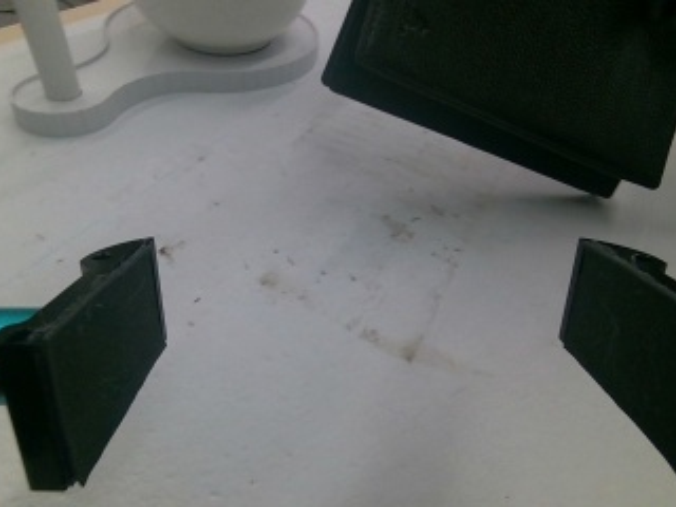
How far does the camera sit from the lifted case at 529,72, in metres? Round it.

0.23m

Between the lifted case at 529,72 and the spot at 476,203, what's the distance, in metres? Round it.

0.07m

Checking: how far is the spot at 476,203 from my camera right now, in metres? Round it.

0.27m

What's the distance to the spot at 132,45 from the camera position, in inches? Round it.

13in

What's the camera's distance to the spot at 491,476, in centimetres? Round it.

16cm

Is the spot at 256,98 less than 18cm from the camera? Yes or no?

no

